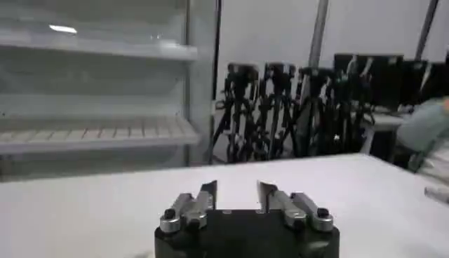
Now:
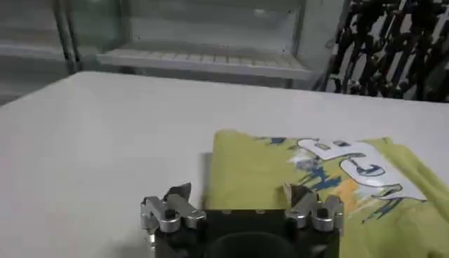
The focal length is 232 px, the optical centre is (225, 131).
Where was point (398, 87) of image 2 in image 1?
[276, 136]
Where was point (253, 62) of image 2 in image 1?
[144, 130]
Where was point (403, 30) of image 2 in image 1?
[268, 92]
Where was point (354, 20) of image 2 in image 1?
[232, 86]
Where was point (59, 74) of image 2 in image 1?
out of view
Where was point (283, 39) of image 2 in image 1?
[175, 104]
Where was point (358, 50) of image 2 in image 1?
[239, 110]
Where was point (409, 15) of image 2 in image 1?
[270, 80]
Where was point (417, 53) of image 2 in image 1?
[284, 108]
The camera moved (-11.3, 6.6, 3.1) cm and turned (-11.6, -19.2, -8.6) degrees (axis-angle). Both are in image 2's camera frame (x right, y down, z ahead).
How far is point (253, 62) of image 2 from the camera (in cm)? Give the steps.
Match in image 1: (144, 130)
Lens distortion: small
Without the rotation = (144, 130) rotated by (11.6, 19.2, 8.6) degrees = (228, 77)
Parallax in x = 228 - 253 = -25 px
Pixels from centre = 228 - 225 = 3 px
Depth = (focal length * move right - pixels from centre * move ahead) / parallax = (232 * (-11.3) - 3 * 3.1) / (-25) = (-2621.6 - 9.3) / (-25) = -2630.9 / (-25) = 105.2 cm
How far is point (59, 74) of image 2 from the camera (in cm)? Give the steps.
Match in image 1: out of view, so can't triangulate
Depth ≈ 129.4 cm
